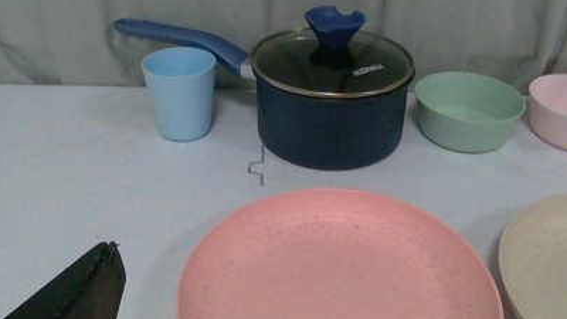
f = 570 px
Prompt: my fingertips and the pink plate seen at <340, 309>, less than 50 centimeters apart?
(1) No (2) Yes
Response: (2)

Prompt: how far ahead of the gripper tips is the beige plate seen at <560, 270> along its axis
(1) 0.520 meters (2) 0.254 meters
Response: (2)

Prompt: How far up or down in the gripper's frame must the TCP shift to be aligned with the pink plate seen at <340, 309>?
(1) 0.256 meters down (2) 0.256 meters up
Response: (1)

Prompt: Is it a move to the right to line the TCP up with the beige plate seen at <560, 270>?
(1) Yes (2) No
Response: (1)

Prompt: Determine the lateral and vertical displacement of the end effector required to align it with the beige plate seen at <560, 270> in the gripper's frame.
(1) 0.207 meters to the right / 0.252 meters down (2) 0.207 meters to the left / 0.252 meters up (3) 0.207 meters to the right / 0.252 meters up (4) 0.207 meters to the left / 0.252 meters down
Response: (1)

